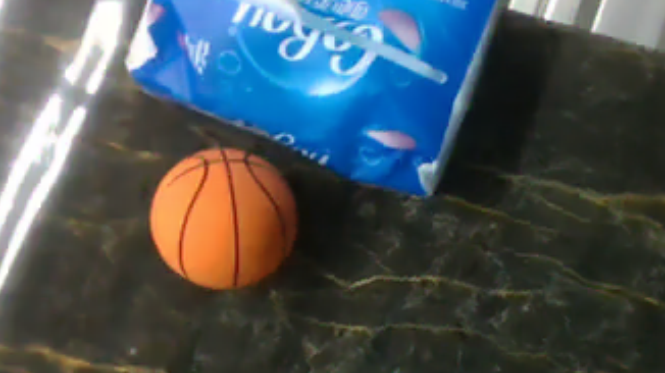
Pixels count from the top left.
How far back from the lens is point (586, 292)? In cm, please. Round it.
41 centimeters
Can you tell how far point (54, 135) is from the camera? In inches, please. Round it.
18 inches
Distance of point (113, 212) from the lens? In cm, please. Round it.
44 centimeters
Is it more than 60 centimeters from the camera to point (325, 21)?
no
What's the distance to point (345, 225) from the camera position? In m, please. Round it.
0.43 meters
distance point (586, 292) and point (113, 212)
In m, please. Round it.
0.22 meters
